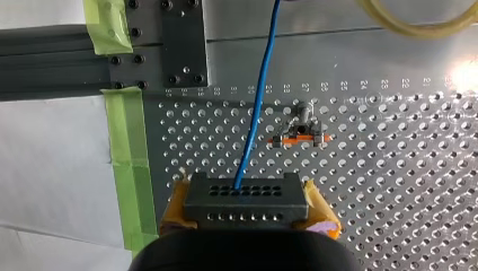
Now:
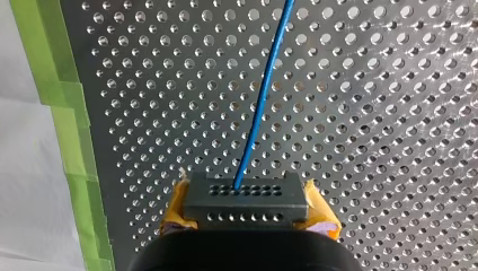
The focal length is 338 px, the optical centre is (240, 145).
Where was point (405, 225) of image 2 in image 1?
out of view
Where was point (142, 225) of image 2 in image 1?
out of view
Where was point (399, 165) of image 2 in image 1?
out of view
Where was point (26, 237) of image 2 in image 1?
out of view
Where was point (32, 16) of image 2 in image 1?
[129, 189]
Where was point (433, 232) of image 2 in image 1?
out of view
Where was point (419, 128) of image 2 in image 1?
out of view
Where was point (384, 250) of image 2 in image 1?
out of view
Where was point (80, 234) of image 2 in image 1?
out of view
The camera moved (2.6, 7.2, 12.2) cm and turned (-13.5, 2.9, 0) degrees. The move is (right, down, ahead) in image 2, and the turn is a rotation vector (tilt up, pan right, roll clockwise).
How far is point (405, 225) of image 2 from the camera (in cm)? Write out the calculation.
Match in image 1: out of view, so can't triangulate
Depth by eye ≈ 35.1 cm
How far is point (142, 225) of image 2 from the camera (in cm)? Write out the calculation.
Match in image 1: out of view, so can't triangulate
Depth by eye ≈ 40.7 cm
